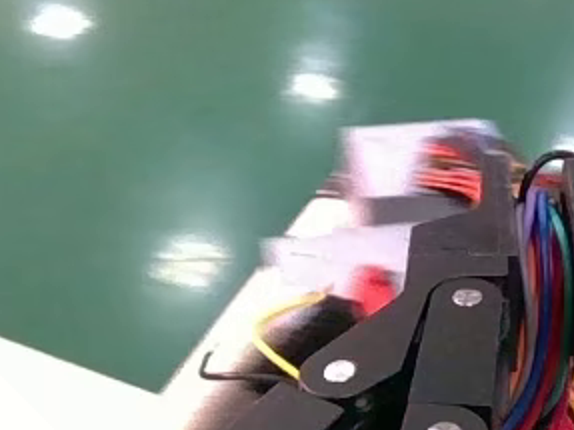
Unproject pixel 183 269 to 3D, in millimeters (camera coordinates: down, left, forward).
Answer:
(100, 184, 1722)

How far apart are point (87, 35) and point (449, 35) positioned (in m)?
0.96

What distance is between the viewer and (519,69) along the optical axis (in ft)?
7.75

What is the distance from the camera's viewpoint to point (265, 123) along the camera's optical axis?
2.08 meters

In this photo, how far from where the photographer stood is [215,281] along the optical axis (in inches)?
66.94

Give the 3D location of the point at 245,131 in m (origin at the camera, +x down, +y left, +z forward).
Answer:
(-0.192, 0.087, 2.046)

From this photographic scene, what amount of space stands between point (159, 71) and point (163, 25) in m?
0.22

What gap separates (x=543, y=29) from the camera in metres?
2.54

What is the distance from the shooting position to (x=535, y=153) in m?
2.08

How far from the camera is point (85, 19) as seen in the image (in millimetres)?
2373

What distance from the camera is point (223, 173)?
1938 millimetres

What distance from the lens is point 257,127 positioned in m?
2.07

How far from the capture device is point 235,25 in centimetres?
240.2

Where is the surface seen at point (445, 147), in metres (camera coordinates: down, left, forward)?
(-0.036, -0.083, 0.455)

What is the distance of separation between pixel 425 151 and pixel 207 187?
145.6 centimetres
